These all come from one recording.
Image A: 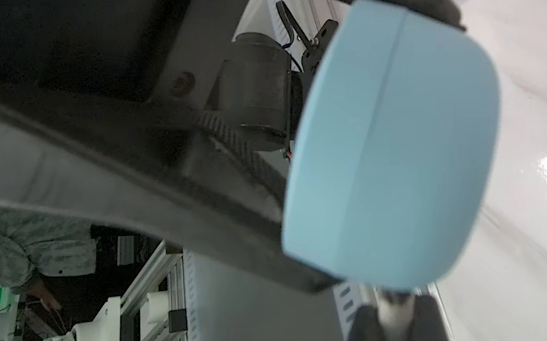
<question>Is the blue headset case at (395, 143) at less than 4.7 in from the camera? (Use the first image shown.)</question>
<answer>Yes</answer>
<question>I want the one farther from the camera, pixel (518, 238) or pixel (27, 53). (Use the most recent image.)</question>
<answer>Farther: pixel (518, 238)</answer>
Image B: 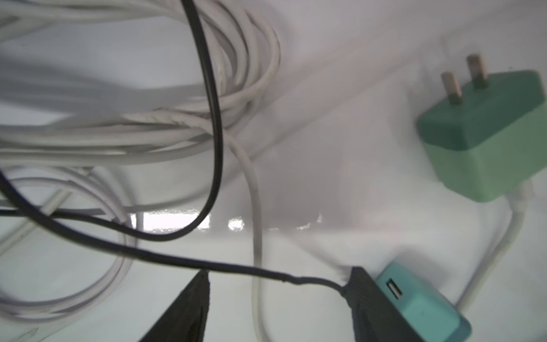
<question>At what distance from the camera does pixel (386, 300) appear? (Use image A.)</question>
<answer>Pixel (386, 300) sits about 3.3 in away.</answer>
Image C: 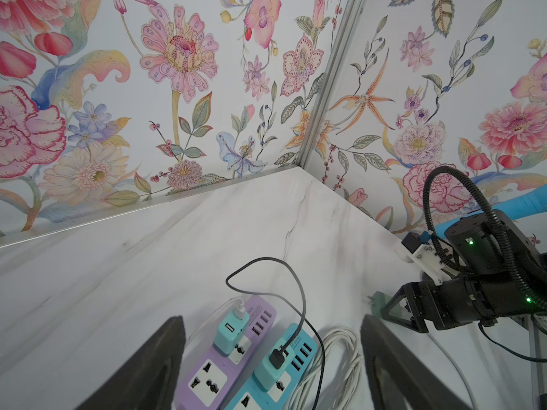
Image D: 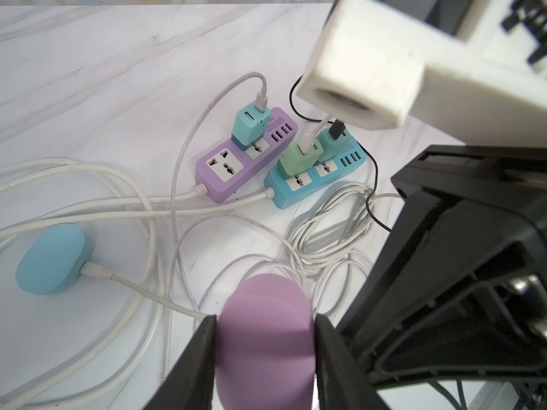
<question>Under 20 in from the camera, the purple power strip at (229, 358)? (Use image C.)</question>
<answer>Yes</answer>
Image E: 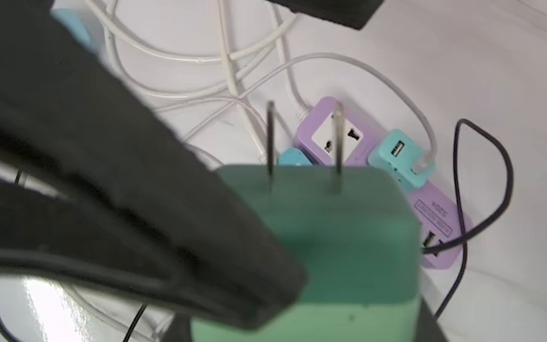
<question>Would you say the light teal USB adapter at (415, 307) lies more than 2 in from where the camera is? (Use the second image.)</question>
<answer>Yes</answer>
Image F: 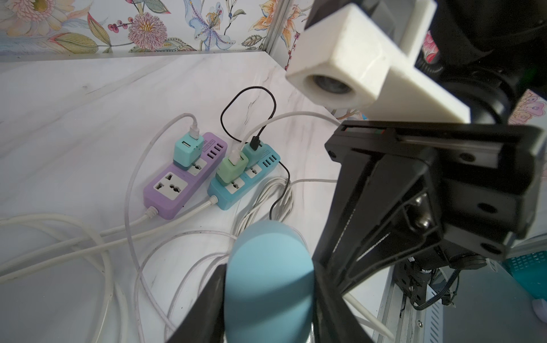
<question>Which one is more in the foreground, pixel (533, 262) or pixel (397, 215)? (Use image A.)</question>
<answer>That's pixel (397, 215).</answer>
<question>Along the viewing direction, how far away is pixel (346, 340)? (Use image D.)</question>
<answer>3.8 in from the camera.</answer>
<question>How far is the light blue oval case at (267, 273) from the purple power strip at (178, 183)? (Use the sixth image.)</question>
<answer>Close to 9.7 in.</answer>
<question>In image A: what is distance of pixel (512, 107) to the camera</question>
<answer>It's 11.7 in away.</answer>
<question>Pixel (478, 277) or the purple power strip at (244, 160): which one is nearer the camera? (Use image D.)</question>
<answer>That would be pixel (478, 277).</answer>
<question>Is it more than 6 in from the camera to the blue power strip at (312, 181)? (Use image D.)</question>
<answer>Yes</answer>
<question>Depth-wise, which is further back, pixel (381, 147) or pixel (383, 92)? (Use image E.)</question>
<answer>Pixel (383, 92), by depth.</answer>
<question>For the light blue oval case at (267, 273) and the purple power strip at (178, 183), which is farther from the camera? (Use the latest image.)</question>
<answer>The purple power strip, I'd say.</answer>
